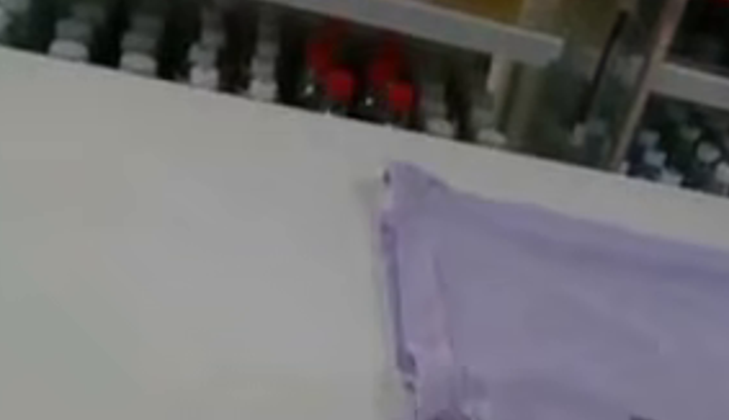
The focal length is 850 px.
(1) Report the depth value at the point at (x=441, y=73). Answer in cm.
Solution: about 120.5 cm
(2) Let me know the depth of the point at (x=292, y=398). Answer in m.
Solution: about 0.295 m
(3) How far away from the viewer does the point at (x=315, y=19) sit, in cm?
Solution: about 115.0 cm
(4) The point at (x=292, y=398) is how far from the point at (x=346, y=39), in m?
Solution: about 0.892 m
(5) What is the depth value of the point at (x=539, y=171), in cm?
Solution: about 49.7 cm
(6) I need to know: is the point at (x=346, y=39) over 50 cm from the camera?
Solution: yes
